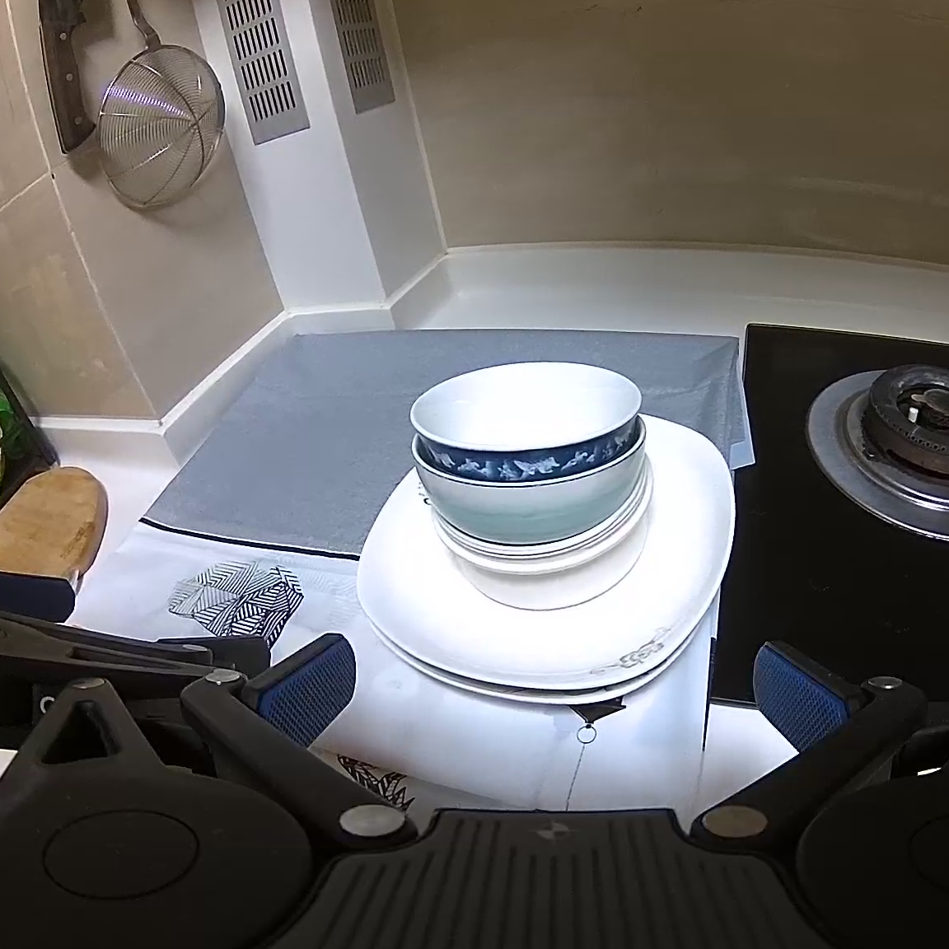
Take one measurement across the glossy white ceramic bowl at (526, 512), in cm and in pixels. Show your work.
Physical size: about 11.5 cm
Edges: (425, 494), (639, 478)
Size in the image = sqrt((639 - 425)^2 + (494 - 478)^2) = 215 px
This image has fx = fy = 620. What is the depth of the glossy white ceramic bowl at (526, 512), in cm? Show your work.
Distance = focal length * physical size / size in the image = 620 * 11.5 / 215 = 33.2 cm
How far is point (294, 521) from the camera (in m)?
0.481
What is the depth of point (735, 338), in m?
0.570
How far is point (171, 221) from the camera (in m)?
0.488
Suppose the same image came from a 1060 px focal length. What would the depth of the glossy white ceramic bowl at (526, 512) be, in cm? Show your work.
Distance = focal length * physical size / size in the image = 1060 * 11.5 / 215 = 56.7 cm
